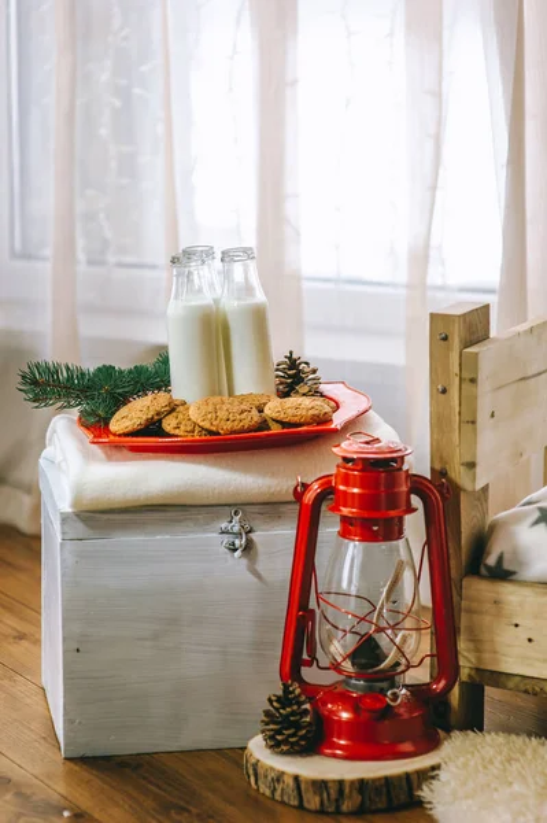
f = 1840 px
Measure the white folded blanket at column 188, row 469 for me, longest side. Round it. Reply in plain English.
Taking its longest dimension, the white folded blanket at column 188, row 469 measures about 0.4 metres.
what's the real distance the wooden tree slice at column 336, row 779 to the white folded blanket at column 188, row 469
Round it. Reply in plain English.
Going straight from the wooden tree slice at column 336, row 779 to the white folded blanket at column 188, row 469 covers 0.3 metres.
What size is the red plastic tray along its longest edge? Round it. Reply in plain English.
The longest side of the red plastic tray is approximately 0.3 metres.
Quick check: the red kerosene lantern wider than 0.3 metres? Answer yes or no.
no
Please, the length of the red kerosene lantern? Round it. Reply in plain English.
A ruler laid along the red kerosene lantern would read about 0.3 metres.
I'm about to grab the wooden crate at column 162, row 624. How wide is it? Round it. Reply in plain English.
The physical width of the wooden crate at column 162, row 624 comes out to 0.3 metres.
